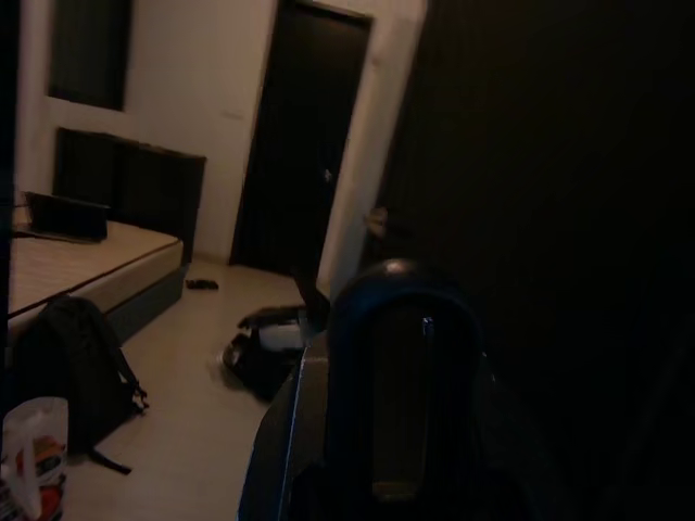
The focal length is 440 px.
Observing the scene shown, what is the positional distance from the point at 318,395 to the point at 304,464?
0.040 ft

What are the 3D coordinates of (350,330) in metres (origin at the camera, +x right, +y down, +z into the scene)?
(0.001, 0.013, 0.074)

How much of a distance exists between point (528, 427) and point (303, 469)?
0.130 feet

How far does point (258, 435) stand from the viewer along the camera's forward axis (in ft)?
0.26

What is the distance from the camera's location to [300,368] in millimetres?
84

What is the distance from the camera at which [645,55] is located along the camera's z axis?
0.80 m

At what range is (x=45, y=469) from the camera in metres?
1.28

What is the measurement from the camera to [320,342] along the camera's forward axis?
0.291 ft

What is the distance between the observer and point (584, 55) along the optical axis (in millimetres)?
834

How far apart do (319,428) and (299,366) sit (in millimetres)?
14

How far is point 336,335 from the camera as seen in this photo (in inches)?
2.98

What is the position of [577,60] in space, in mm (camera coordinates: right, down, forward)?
(442, -371, 840)

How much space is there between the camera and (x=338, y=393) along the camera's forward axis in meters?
0.08

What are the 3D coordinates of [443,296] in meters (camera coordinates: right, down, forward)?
(0.015, 0.007, 0.070)

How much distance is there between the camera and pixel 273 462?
2.81 inches
